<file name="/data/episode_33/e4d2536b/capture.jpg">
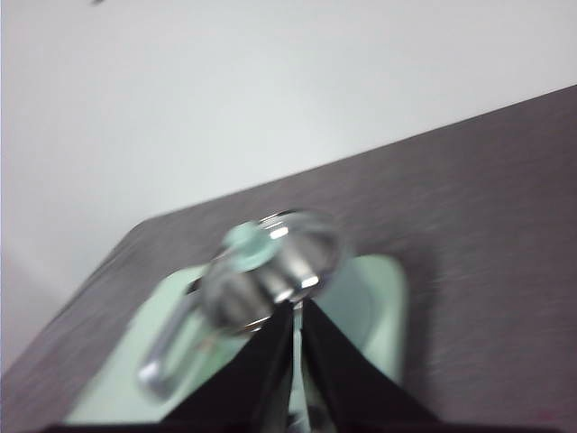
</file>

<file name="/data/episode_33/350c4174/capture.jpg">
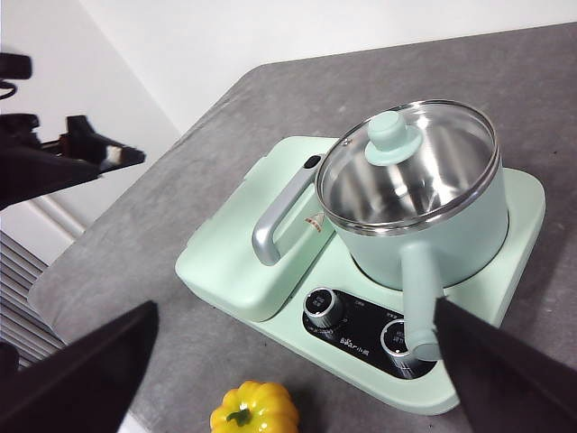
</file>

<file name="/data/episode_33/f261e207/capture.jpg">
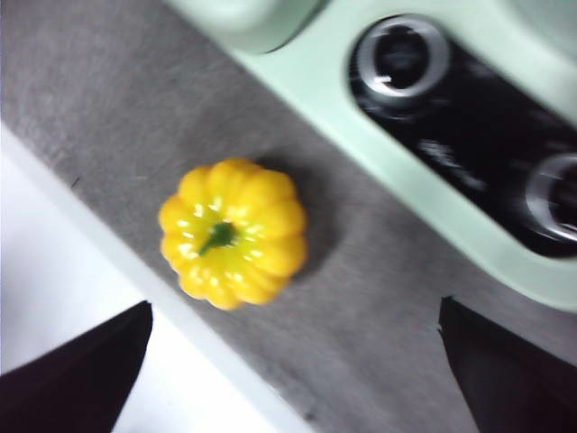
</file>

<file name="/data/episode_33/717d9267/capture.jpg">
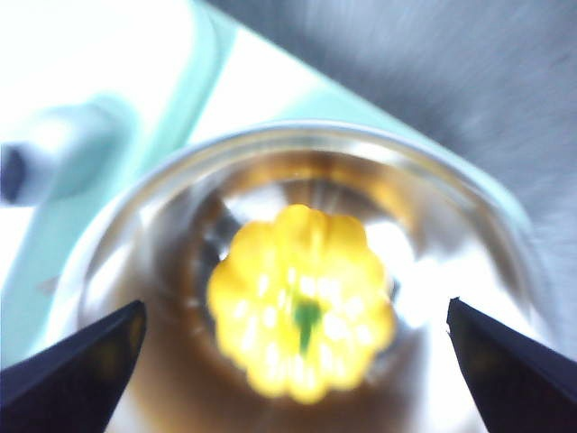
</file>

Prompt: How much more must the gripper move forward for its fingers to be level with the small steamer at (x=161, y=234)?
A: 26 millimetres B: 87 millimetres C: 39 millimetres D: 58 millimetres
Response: D

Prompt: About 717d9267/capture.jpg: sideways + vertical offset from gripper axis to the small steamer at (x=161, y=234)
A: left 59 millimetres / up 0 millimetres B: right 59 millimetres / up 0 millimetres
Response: A

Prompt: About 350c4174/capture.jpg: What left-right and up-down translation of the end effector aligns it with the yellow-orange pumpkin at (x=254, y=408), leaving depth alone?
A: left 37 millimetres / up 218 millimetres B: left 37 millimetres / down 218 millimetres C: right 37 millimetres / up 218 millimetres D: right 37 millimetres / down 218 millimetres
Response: B

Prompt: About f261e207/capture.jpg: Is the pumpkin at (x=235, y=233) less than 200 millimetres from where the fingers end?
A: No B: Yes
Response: B

